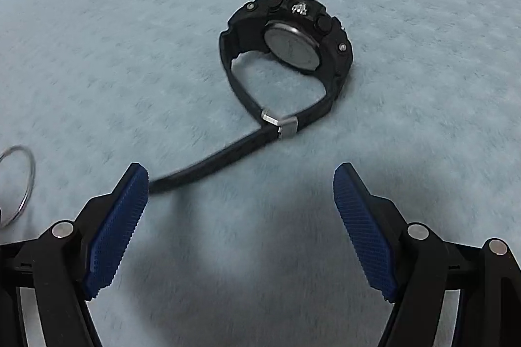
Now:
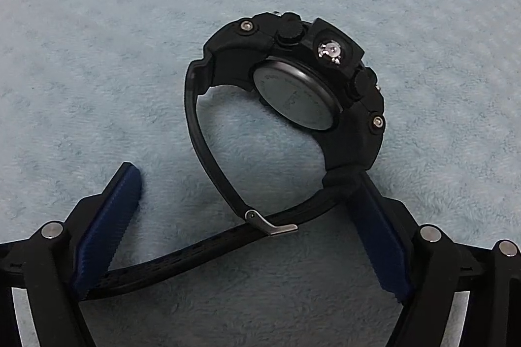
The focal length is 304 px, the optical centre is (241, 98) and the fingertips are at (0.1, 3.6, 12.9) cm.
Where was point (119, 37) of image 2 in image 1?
[176, 31]
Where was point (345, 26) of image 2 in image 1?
out of view
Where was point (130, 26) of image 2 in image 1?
[182, 22]
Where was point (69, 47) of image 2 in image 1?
[137, 44]
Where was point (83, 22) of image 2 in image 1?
[145, 25]
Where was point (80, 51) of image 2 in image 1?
[147, 45]
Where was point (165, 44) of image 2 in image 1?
[209, 31]
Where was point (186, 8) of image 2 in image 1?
[223, 4]
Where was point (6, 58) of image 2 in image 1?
[84, 59]
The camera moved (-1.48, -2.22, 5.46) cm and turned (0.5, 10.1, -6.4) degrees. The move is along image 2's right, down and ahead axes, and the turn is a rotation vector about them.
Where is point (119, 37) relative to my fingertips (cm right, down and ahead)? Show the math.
In image 1: (176, 31)
Lens distortion: small
With the camera's turn undone = (176, 31) rotated by (-0.5, -10.1, 6.4) degrees = (126, 20)
Shift in y = 20 - 37 = -17 px
Pixels from centre = 20 - 98 = -78 px
Depth = (focal length · move down - pixels from centre · move ahead) / shift = (304 · (-2.22) - (-78) · 5.46) / (-17) = (-674.88 - (-425.88)) / (-17) = -249 / (-17) = 14.6 cm
Right of the camera ≈ -6.3 cm
Down from the camera ≈ -3.1 cm
Offset = (right, down, depth) - fingertips = (-6.3, -3.1, 14.6) - (0.1, 3.6, 12.9) = (-6.4, -6.7, 1.7) cm
Would closing now pinch that exact spot? no
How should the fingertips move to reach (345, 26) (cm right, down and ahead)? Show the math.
In image 1: out of view, so can't triangulate
Depth by eye ≈ 15.2 cm
Right of the camera ≈ 5.6 cm
Down from the camera ≈ -3.8 cm
Offset = (right, down, depth) - fingertips = (5.6, -3.8, 15.2) - (0.1, 3.6, 12.9) = (5.5, -7.4, 2.3) cm
Would closing now pinch that exact spot? no
